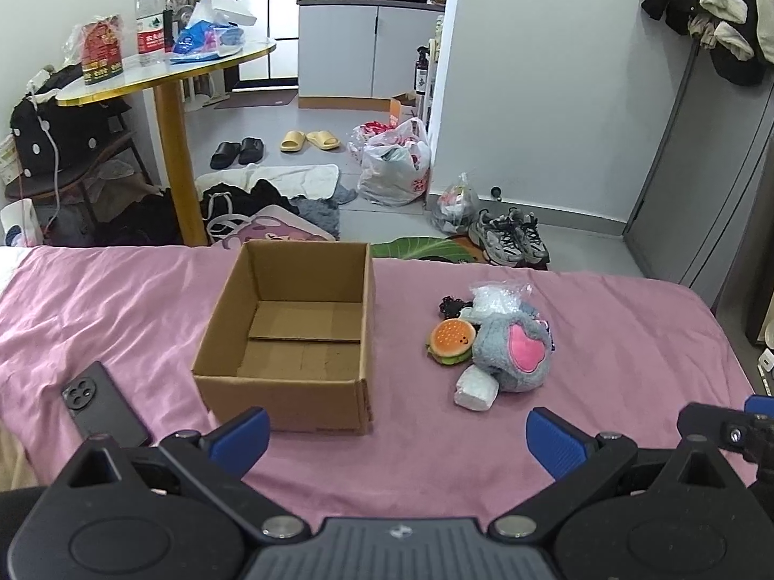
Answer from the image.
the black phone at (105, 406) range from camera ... 356 mm
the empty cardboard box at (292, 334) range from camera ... 455 mm
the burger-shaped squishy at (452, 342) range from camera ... 439 mm
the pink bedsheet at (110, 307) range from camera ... 453 mm
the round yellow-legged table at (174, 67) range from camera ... 554 mm
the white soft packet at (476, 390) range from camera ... 396 mm
